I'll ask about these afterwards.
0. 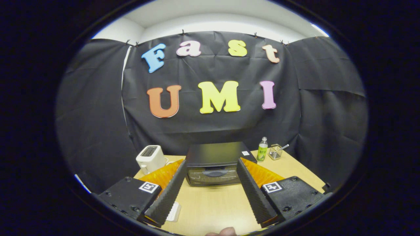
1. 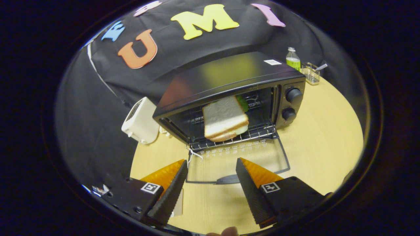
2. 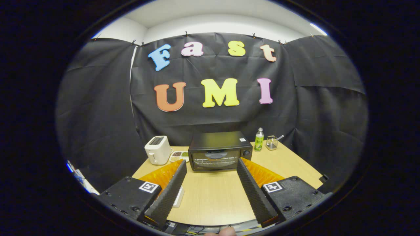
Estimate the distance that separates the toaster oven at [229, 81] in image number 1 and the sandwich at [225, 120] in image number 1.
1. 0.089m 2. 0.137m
1. 0.089m
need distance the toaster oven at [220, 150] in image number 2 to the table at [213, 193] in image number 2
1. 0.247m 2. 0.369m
1. 0.247m
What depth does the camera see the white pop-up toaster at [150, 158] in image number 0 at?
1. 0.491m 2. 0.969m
1. 0.491m
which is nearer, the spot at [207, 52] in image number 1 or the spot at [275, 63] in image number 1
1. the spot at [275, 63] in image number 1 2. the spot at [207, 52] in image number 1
1. the spot at [275, 63] in image number 1
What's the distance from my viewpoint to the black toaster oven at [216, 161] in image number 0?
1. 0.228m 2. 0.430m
2. 0.430m
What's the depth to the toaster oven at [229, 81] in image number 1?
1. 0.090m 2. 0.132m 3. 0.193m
3. 0.193m
